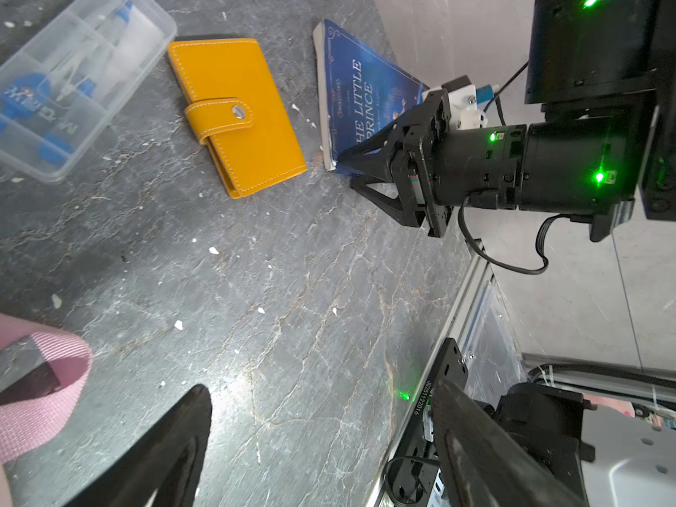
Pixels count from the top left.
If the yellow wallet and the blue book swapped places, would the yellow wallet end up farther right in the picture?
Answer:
yes
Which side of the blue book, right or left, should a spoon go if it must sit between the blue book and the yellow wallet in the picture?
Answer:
left
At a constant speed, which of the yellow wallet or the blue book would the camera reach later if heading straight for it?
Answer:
the blue book
